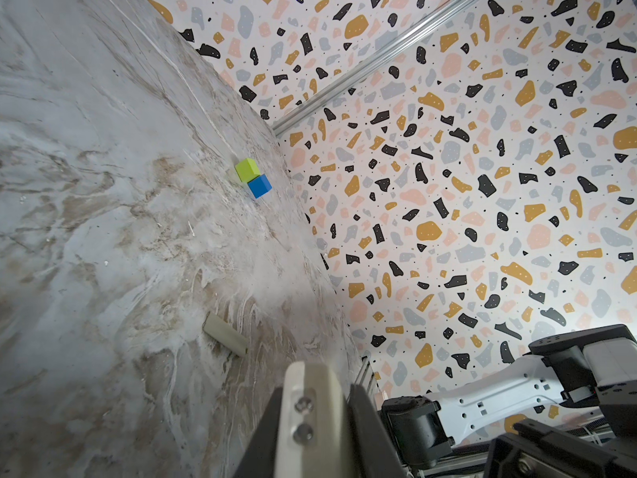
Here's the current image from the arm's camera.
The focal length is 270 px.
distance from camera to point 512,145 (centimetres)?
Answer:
72.8 centimetres from the camera.
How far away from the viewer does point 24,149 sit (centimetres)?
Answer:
Roughly 18.8 centimetres from the viewpoint.
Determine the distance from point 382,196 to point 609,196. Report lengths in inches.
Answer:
Roughly 21.2 inches in a straight line.
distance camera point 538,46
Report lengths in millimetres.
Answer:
Point 538,46 sits about 718 millimetres away.
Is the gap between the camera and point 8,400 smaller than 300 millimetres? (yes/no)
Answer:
Yes
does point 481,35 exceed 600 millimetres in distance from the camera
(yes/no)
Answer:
Yes
